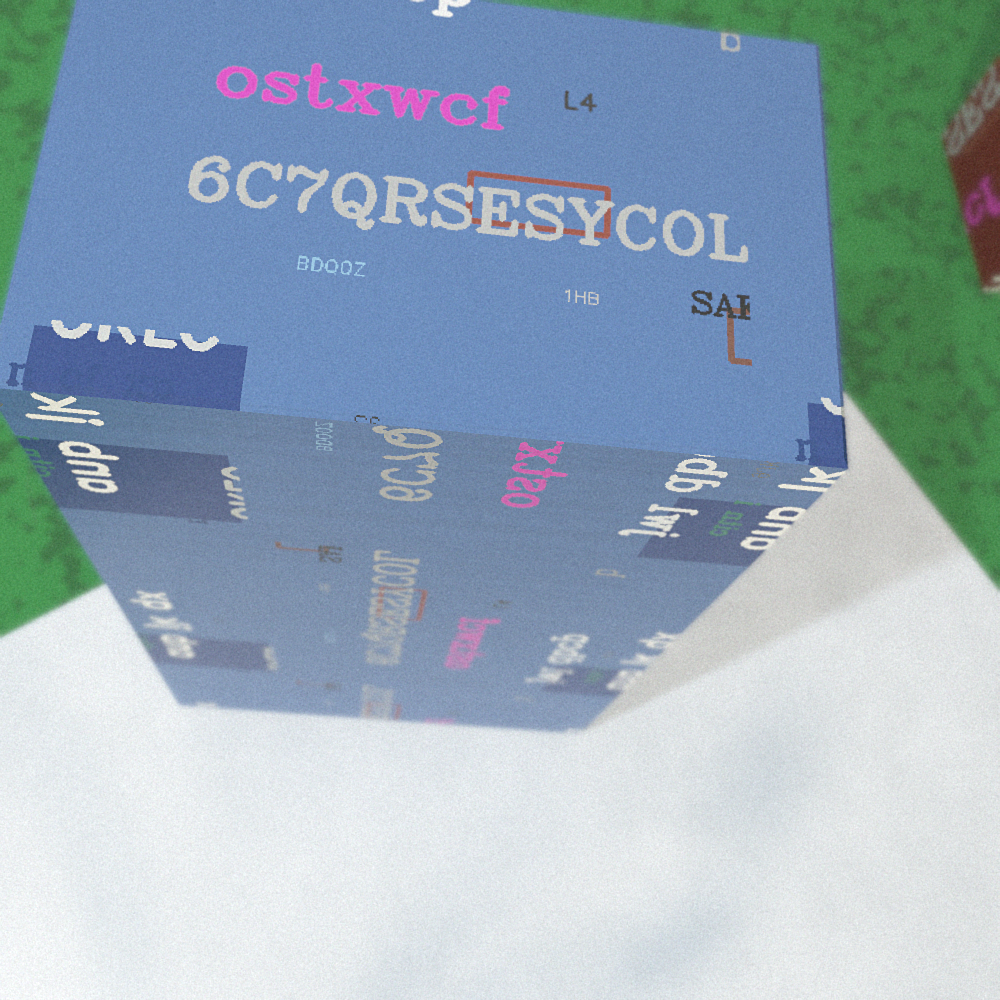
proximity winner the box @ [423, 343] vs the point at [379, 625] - the box @ [423, 343]
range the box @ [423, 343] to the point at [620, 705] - 17.3cm
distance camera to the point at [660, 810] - 27.8cm
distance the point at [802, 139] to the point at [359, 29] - 5.7cm
